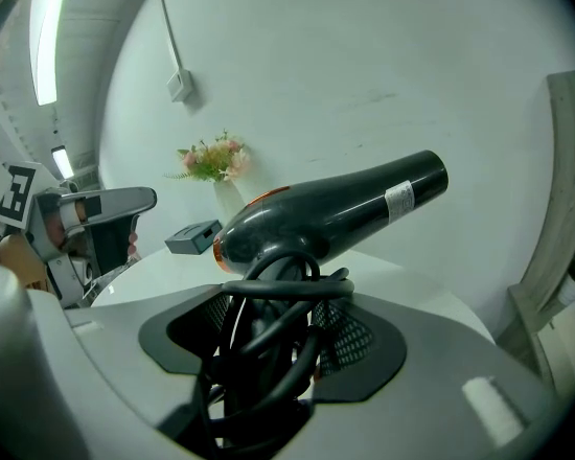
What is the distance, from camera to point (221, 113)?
35.9cm

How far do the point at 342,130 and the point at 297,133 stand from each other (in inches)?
4.02

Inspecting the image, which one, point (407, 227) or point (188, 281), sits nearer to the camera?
point (407, 227)

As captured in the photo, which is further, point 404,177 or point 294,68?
point 294,68

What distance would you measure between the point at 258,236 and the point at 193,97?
0.573m

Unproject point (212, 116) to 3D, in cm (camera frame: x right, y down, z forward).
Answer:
(-22.4, -34.3, 37.3)

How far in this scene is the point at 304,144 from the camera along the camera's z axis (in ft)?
1.089

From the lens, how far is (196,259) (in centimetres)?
50.1

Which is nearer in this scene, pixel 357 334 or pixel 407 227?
pixel 357 334

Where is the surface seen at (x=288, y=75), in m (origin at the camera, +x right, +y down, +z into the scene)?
(0.009, -0.338, 0.254)

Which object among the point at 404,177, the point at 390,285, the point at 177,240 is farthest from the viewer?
the point at 177,240

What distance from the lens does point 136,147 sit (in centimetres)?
65.4

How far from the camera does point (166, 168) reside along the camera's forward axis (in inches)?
23.76

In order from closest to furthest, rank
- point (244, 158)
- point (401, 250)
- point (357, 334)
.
1. point (357, 334)
2. point (244, 158)
3. point (401, 250)

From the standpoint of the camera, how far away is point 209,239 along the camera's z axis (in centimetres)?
55.5

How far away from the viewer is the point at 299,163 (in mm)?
361

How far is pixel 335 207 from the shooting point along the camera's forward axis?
10.5 centimetres

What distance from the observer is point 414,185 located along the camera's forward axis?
0.329 feet

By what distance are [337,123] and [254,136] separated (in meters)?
0.213

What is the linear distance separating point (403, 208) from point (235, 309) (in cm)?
13.4

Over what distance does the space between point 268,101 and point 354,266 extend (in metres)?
0.412

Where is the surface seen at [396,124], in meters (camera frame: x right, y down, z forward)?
(0.218, -0.195, 0.235)
